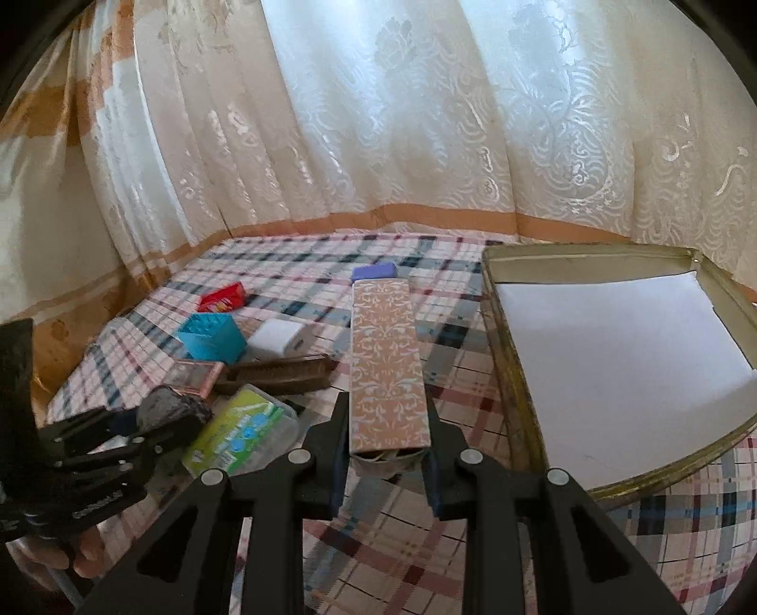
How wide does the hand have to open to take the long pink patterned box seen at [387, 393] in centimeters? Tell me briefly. Best guess: 2.4 centimetres.
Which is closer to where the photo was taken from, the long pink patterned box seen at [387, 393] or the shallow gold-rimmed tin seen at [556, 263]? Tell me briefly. The long pink patterned box sits closer.
